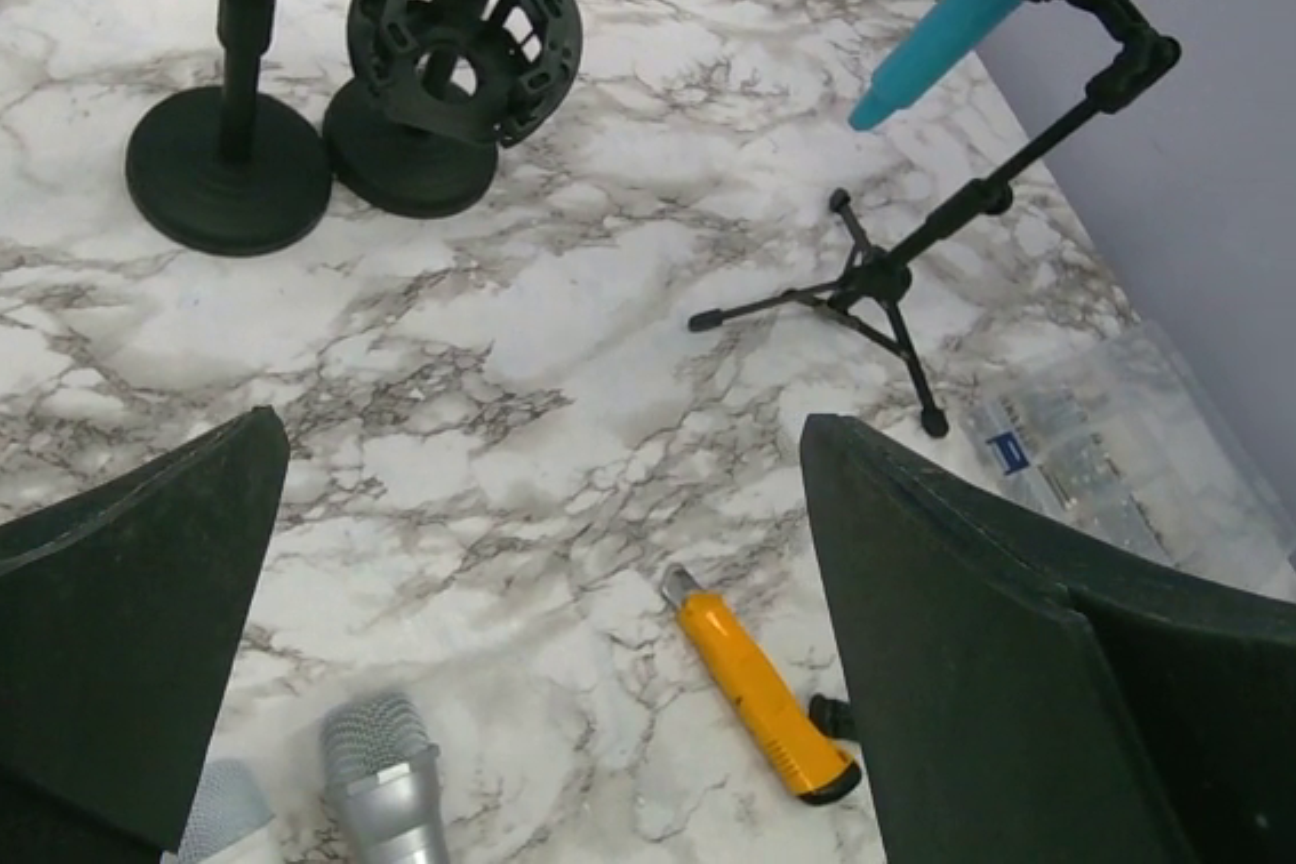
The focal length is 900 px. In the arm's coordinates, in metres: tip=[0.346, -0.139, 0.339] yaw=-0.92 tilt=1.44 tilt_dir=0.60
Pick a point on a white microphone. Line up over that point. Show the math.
White microphone: pixel (227, 830)
Spot straight below the gripper: (315, 714)
Offset right in the picture ≈ -0.030 m
Offset up in the picture ≈ -0.049 m
Picture right, in the arm's axes = (cos(yaw), sin(yaw)) = (cos(-0.92), sin(-0.92)) = (0.606, -0.796)
Picture up, in the arm's axes = (-sin(yaw), cos(yaw)) = (0.796, 0.606)
Move = offset right · picture right + offset up · picture up = -0.030 · (0.606, -0.796) + (-0.049) · (0.796, 0.606) = (-0.057, -0.006) m
New position = tip + move = (0.346, -0.139) + (-0.057, -0.006) = (0.289, -0.145) m
Length of the move = √((-0.057)² + (-0.006)²) = 0.057 m
Lined up to begin with (within 0.02 m)? 0.057 ≥ 0.02, so no
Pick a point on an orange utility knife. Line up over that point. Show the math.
Orange utility knife: pixel (821, 773)
Spot straight below the gripper: (315, 714)
Offset right in the picture ≈ 0.252 m
Offset up in the picture ≈ -0.019 m
Picture right, in the arm's axes = (cos(yaw), sin(yaw)) = (cos(-0.92), sin(-0.92)) = (0.606, -0.796)
Picture up, in the arm's axes = (-sin(yaw), cos(yaw)) = (0.796, 0.606)
Move = offset right · picture right + offset up · picture up = 0.252 · (0.606, -0.796) + (-0.019) · (0.796, 0.606) = (0.138, -0.212) m
New position = tip + move = (0.346, -0.139) + (0.138, -0.212) = (0.484, -0.351) m
Length of the move = √(0.138² + (-0.212)²) = 0.253 m
Lined up to begin with (within 0.02 m)? 0.253 ≥ 0.02, so no
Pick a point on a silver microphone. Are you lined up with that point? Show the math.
Silver microphone: pixel (380, 760)
Spot straight below the gripper: (315, 714)
Offset right in the picture ≈ 0.024 m
Offset up in the picture ≈ -0.022 m
Picture right, in the arm's axes = (cos(yaw), sin(yaw)) = (cos(-0.92), sin(-0.92)) = (0.606, -0.796)
Picture up, in the arm's axes = (-sin(yaw), cos(yaw)) = (0.796, 0.606)
Move = offset right · picture right + offset up · picture up = 0.024 · (0.606, -0.796) + (-0.022) · (0.796, 0.606) = (-0.003, -0.032) m
New position = tip + move = (0.346, -0.139) + (-0.003, -0.032) = (0.343, -0.171) m
Length of the move = √((-0.003)² + (-0.032)²) = 0.032 m
Lined up (within 0.02 m)? 0.032 ≥ 0.02, so no
